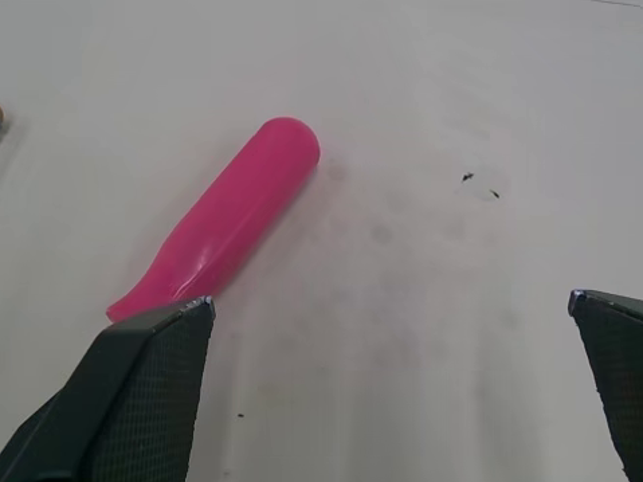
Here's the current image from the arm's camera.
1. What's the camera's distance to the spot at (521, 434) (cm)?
14.0 centimetres
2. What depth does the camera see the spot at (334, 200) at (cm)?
17.6 centimetres
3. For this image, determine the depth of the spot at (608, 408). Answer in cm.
8.6 centimetres
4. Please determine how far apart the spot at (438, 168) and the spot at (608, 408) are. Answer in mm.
115 millimetres
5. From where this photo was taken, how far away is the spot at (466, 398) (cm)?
14.5 centimetres
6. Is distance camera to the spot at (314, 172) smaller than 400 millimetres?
Yes
